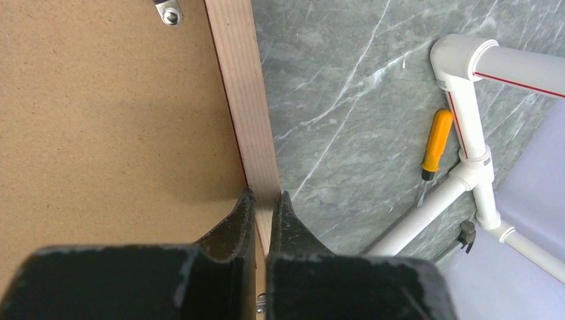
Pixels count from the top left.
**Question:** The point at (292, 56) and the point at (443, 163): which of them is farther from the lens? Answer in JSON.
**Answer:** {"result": "point at (443, 163)"}

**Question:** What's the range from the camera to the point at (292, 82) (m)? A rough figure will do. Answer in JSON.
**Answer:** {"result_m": 0.22}

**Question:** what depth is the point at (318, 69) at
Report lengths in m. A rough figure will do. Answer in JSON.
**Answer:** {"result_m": 0.23}

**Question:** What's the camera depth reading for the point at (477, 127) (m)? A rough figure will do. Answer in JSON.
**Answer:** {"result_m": 0.31}

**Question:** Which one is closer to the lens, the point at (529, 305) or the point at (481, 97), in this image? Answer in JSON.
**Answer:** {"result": "point at (481, 97)"}

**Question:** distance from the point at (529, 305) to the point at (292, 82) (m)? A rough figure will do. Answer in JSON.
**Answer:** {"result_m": 0.58}

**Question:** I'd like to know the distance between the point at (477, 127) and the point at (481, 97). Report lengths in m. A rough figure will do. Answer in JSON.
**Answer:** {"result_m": 0.05}

